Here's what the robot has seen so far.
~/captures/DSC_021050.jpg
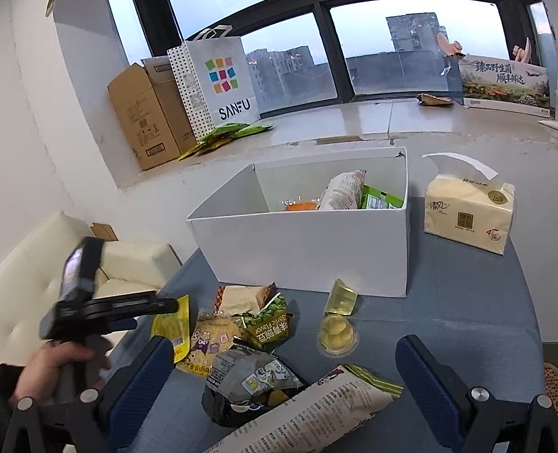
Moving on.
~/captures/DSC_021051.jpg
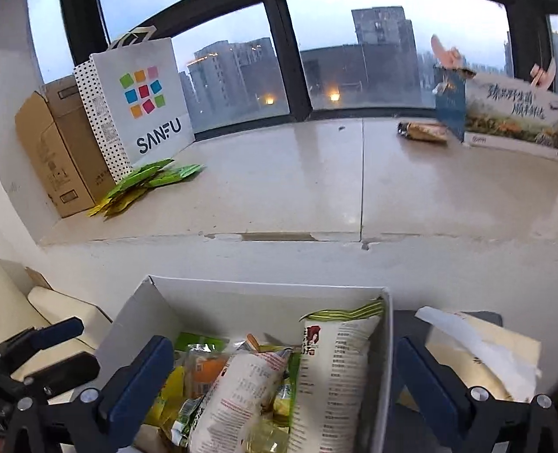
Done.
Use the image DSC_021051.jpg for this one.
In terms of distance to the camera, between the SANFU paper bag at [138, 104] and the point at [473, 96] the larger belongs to the SANFU paper bag at [138, 104].
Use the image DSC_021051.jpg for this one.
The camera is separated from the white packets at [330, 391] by 16.6 cm.
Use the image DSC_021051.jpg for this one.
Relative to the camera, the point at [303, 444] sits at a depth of 15.2 cm.
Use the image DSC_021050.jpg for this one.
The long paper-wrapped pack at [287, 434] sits 14.6 cm from the camera.
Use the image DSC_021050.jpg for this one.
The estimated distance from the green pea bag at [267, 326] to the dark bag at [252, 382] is 8.0 cm.
